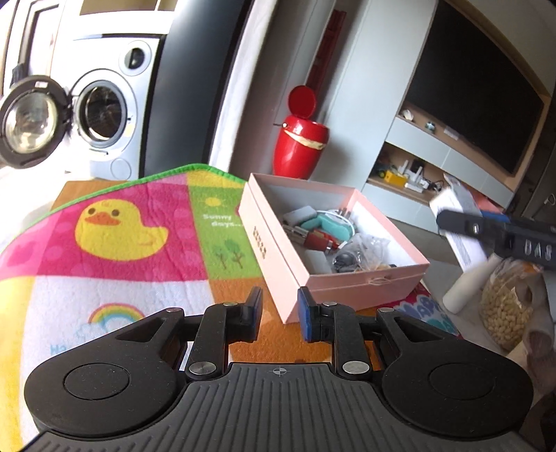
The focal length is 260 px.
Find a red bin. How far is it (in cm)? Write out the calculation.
Location: (302, 142)
Opposite edges: (281, 128), (328, 140)
Size in pixels = sqrt((328 - 281)**2 + (140 - 128)**2) = 49 px
Actual size ~ 24.2 cm
Distance = focal length * actual size / size in pixels = 260 * 24.2 / 49 = 128.4 cm
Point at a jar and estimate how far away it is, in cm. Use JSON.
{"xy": [499, 291], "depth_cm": 50.7}
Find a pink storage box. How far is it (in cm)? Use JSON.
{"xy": [361, 288], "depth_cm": 25.9}
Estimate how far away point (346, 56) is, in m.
1.369
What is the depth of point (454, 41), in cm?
122.7
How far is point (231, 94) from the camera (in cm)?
106.4
